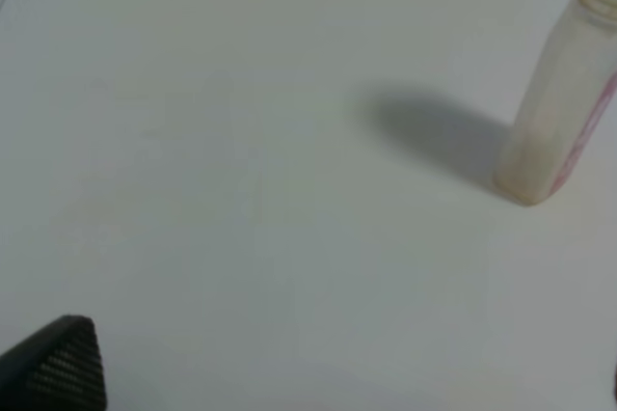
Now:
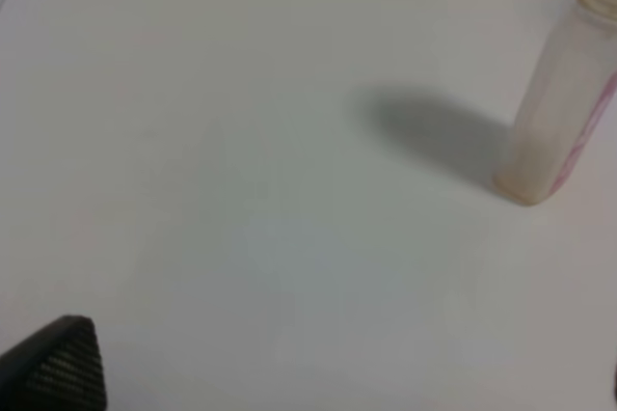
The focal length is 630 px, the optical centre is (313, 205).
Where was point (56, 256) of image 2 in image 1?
[55, 256]
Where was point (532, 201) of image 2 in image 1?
[532, 201]
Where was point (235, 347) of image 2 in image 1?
[234, 346]
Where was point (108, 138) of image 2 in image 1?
[108, 138]
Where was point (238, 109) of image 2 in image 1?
[238, 109]
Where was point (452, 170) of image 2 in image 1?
[452, 170]
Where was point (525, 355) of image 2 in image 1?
[525, 355]
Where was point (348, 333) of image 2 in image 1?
[348, 333]
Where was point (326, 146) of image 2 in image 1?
[326, 146]
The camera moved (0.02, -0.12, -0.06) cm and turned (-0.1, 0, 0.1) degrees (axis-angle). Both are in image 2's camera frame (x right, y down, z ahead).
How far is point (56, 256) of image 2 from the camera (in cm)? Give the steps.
Match in image 1: (55, 256)
Lens distortion: small
Corrected for the turn = (55, 256) rotated by (0.1, 0, -0.1) degrees = (55, 255)
Parallax in x = 55 - 56 = -1 px, too small to triangulate
Depth ≈ 39.8 cm
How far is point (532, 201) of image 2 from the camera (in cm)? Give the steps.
Match in image 1: (532, 201)
Lens distortion: small
Corrected for the turn = (532, 201) rotated by (0.1, 0, -0.1) degrees = (532, 200)
Parallax in y = 200 - 201 = -1 px, too small to triangulate
Depth ≈ 42.9 cm
